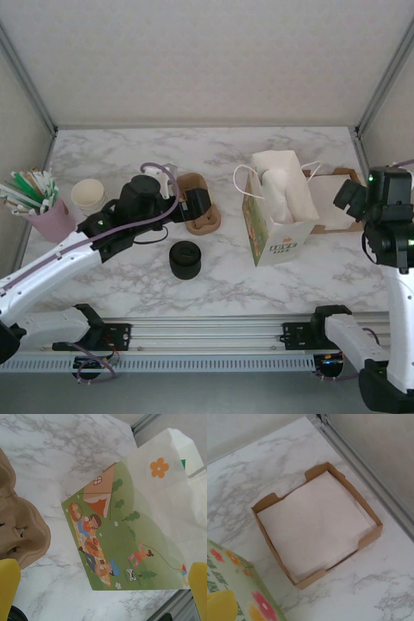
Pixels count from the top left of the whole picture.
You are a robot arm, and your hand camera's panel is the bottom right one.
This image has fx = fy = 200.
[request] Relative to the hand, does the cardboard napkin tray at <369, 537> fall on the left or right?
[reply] right
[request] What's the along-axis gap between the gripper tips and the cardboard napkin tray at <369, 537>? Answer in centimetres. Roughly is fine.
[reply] 27 cm
